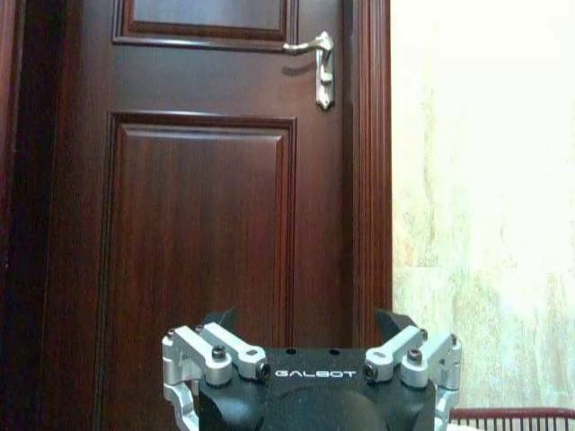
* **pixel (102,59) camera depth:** 70 centimeters
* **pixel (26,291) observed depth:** 61 centimeters
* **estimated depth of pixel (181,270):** 68 centimeters
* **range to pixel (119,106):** 70 centimeters
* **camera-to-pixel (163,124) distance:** 70 centimeters
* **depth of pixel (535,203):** 63 centimeters
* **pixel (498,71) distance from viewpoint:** 65 centimeters
